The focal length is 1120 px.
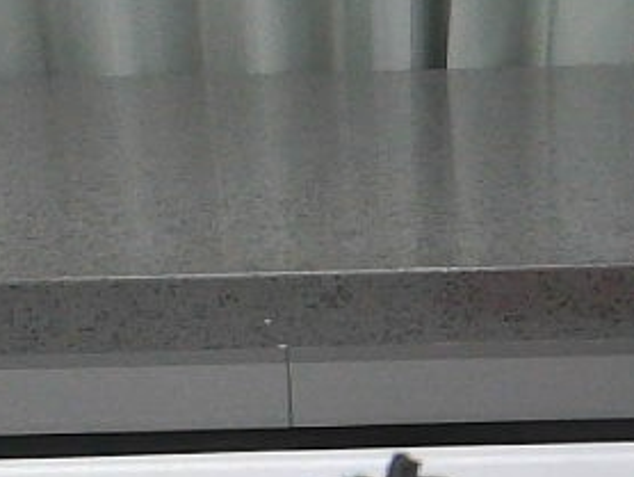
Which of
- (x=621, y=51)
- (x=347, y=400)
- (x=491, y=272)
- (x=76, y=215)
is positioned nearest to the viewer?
(x=491, y=272)

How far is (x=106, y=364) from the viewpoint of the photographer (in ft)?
1.89

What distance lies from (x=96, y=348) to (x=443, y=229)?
0.20 meters

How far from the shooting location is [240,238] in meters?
0.61

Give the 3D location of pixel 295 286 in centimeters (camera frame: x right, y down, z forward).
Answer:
(-1.1, 2.4, 55.0)

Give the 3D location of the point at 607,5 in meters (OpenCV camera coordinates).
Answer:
(0.310, -0.248, 1.194)

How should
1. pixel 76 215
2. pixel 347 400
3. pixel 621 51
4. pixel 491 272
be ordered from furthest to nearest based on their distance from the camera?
pixel 621 51 → pixel 76 215 → pixel 347 400 → pixel 491 272

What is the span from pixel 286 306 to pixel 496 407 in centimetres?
12.3

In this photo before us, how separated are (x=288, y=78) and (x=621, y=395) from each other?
0.68 meters

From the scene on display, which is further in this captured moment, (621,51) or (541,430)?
(621,51)

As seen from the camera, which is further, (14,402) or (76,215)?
(76,215)

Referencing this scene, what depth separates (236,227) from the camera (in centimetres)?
63.2

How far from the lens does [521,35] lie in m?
1.24

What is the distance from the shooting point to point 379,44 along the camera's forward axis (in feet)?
3.97

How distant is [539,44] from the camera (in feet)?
4.03

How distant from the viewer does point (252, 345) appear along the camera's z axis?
1.842 feet

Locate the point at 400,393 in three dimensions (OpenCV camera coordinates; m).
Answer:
(0.043, 0.080, 0.574)

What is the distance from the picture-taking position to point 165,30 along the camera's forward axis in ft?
3.90

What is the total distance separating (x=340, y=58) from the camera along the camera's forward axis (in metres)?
1.21

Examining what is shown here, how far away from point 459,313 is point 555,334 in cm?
4.9

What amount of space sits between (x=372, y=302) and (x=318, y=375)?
0.172ft

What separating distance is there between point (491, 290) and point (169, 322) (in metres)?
0.16
